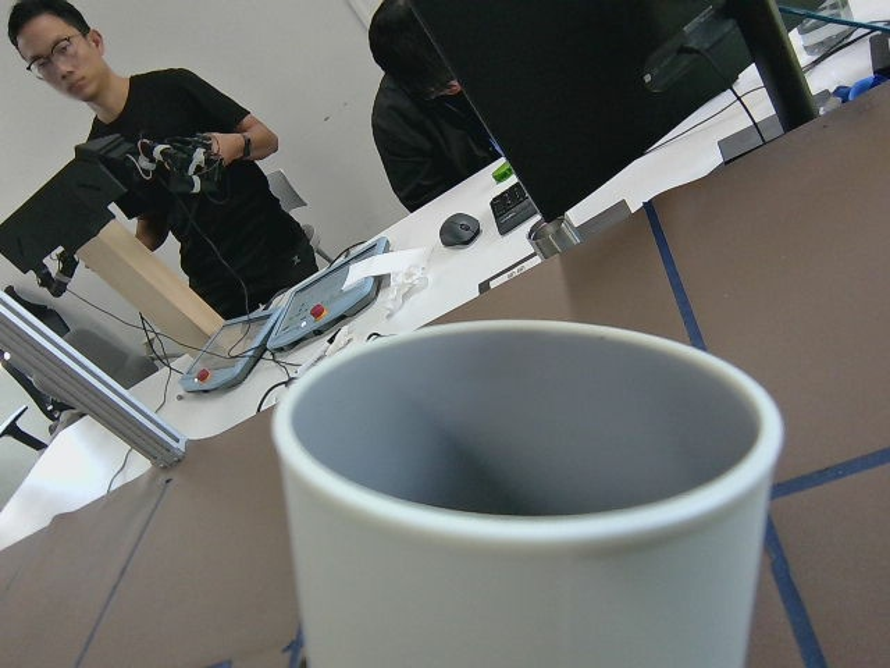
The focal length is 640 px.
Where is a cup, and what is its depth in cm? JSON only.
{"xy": [518, 493], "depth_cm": 15.2}
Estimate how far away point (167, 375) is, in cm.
181.1
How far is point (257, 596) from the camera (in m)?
0.65
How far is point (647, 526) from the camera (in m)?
0.09
